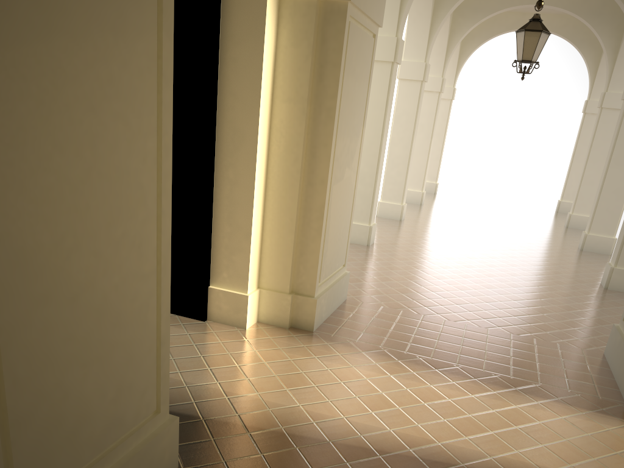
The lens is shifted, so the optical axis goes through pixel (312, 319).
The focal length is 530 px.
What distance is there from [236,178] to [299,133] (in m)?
0.84

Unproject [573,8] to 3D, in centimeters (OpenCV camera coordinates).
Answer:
(747, -885, 1522)

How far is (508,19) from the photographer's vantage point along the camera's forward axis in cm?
1906

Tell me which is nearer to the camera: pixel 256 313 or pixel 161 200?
pixel 161 200

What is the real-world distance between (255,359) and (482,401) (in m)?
2.37

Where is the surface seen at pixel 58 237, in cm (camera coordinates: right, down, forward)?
(-114, -37, 239)

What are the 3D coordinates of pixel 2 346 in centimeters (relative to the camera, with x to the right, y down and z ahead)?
(-129, 11, 223)

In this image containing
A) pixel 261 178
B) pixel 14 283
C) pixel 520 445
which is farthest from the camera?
pixel 261 178

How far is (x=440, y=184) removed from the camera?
25672 millimetres

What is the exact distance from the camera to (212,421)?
4475mm

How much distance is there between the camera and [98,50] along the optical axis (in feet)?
7.80

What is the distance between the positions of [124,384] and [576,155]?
20.7m

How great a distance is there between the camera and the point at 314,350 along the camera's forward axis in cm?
606

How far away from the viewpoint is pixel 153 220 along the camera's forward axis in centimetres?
304

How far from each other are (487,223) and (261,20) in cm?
1218

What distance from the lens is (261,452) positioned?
13.6 ft

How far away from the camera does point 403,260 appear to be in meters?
10.5

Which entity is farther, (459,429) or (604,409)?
(604,409)

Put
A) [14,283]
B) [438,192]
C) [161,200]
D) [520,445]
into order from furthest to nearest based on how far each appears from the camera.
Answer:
1. [438,192]
2. [520,445]
3. [161,200]
4. [14,283]

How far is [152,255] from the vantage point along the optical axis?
10.2ft

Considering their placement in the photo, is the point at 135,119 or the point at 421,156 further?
the point at 421,156

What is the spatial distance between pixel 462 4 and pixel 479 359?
14194 millimetres

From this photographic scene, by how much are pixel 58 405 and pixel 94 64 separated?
1604mm
